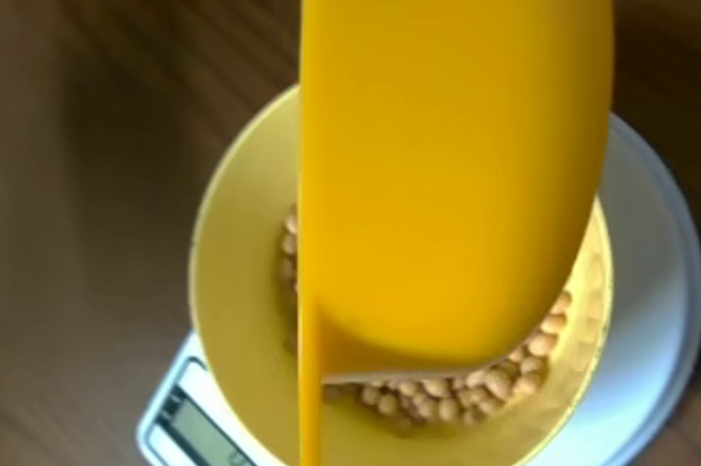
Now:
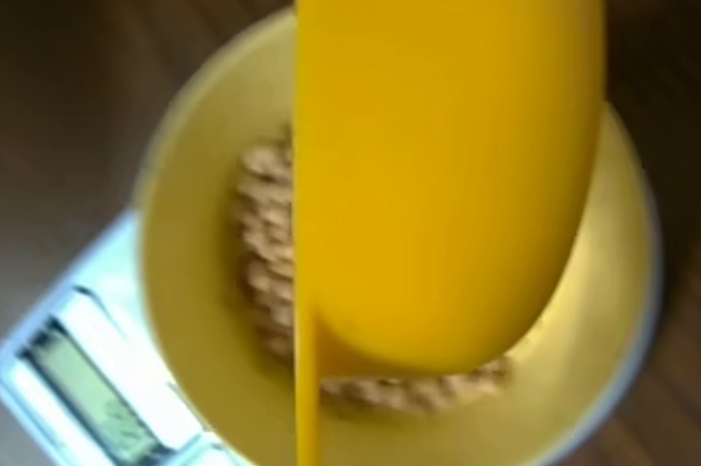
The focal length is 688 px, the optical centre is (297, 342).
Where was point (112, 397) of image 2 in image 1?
[232, 449]
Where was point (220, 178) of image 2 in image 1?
[268, 242]
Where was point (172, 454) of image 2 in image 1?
out of view
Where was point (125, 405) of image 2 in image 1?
[242, 454]
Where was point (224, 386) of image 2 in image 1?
[286, 416]
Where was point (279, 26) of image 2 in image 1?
[269, 113]
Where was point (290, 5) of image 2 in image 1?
hidden
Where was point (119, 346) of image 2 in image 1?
hidden
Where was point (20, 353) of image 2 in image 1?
[156, 420]
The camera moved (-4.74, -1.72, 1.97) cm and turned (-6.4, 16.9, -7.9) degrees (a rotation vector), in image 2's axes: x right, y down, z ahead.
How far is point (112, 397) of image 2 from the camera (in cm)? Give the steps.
In image 1: (232, 449)
Lens distortion: small
Without the rotation = (232, 449) rotated by (6.4, -16.9, 7.9) degrees = (7, 351)
Parallax in x = 7 − 112 = -105 px
Pixels from centre = 7 − 297 = -290 px
Depth = (focal length × move right − pixels from centre × move ahead) / parallax = (688 × (-4.74) − (-290) × 1.97) / (-105) = (-3261.12 − (-571.3)) / (-105) = -2689.82 / (-105) = 25.6 cm
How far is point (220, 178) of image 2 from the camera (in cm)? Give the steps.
In image 1: (268, 242)
Lens distortion: small
Without the rotation = (268, 242) rotated by (6.4, -16.9, 7.9) degrees = (74, 135)
Parallax in x = 74 − 220 = -146 px
Pixels from centre = 74 − 297 = -223 px
Depth = (focal length × move right − pixels from centre × move ahead) / parallax = (688 × (-4.74) − (-223) × 1.97) / (-146) = (-3261.12 − (-439.31)) / (-146) = -2821.81 / (-146) = 19.3 cm
